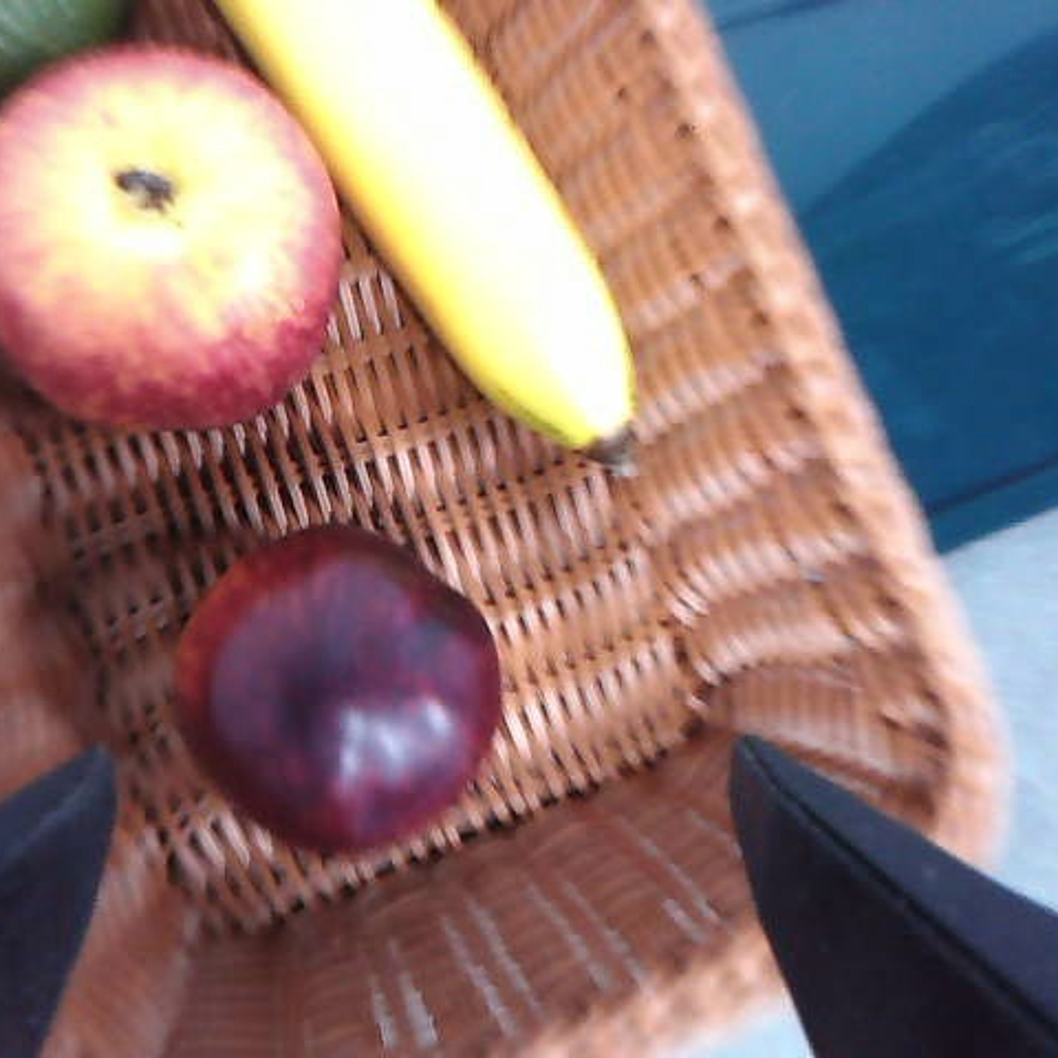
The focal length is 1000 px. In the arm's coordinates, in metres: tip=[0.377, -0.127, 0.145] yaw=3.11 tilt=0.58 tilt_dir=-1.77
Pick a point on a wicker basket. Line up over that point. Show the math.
Wicker basket: pixel (741, 618)
Going straight down, the gripper lands at: (401, 764)
Gap right in the picture ≈ 0.081 m
Gap up in the picture ≈ 0.032 m
Picture right, in the arm's axes = (cos(yaw), sin(yaw)) = (cos(3.11), sin(3.11)) = (-1.000, 0.032)
Picture up, in the arm's axes = (-sin(yaw), cos(yaw)) = (-0.032, -1.000)
Move = gap right × picture right + gap up × picture up = 0.081 × (-1.000, 0.032) + 0.032 × (-0.032, -1.000) = (-0.082, -0.029) m
New position = tip + move = (0.377, -0.127) + (-0.082, -0.029) = (0.295, -0.156) m
Length of the move = √((-0.082)² + (-0.029)²) = 0.087 m
Already lined up (within 0.02 m)? 0.087 ≥ 0.02, so no
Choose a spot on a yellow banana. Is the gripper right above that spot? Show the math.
Yellow banana: pixel (444, 199)
Going straight down, the gripper lands at: (401, 764)
Gap right in the picture ≈ 0.010 m
Gap up in the picture ≈ 0.114 m
Picture right, in the arm's axes = (cos(yaw), sin(yaw)) = (cos(3.11), sin(3.11)) = (-1.000, 0.032)
Picture up, in the arm's axes = (-sin(yaw), cos(yaw)) = (-0.032, -1.000)
Move = gap right × picture right + gap up × picture up = 0.010 × (-1.000, 0.032) + 0.114 × (-0.032, -1.000) = (-0.014, -0.114) m
New position = tip + move = (0.377, -0.127) + (-0.014, -0.114) = (0.363, -0.241) m
Length of the move = √((-0.014)² + (-0.114)²) = 0.115 m
Lined up (within 0.02 m)? 0.115 ≥ 0.02, so no
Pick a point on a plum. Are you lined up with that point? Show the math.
Plum: pixel (338, 686)
Going straight down, the gripper lands at: (401, 764)
Gap right in the picture ≈ -0.010 m
Gap up in the picture ≈ 0.013 m
Picture right, in the arm's axes = (cos(yaw), sin(yaw)) = (cos(3.11), sin(3.11)) = (-1.000, 0.032)
Picture up, in the arm's axes = (-sin(yaw), cos(yaw)) = (-0.032, -1.000)
Move = gap right × picture right + gap up × picture up = -0.010 × (-1.000, 0.032) + 0.013 × (-0.032, -1.000) = (0.010, -0.013) m
New position = tip + move = (0.377, -0.127) + (0.010, -0.013) = (0.387, -0.140) m
Length of the move = √(0.010² + (-0.013)²) = 0.016 m
Lined up (within 0.02 m)? 0.016 < 0.02, so yes
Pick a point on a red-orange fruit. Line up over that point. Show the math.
Red-orange fruit: pixel (148, 234)
Going straight down, the gripper lands at: (401, 764)
Gap right in the picture ≈ -0.044 m
Gap up in the picture ≈ 0.089 m
Picture right, in the arm's axes = (cos(yaw), sin(yaw)) = (cos(3.11), sin(3.11)) = (-1.000, 0.032)
Picture up, in the arm's axes = (-sin(yaw), cos(yaw)) = (-0.032, -1.000)
Move = gap right × picture right + gap up × picture up = -0.044 × (-1.000, 0.032) + 0.089 × (-0.032, -1.000) = (0.041, -0.090) m
New position = tip + move = (0.377, -0.127) + (0.041, -0.090) = (0.418, -0.217) m
Length of the move = √(0.041² + (-0.090)²) = 0.099 m
Already lined up (within 0.02 m)? 0.099 ≥ 0.02, so no
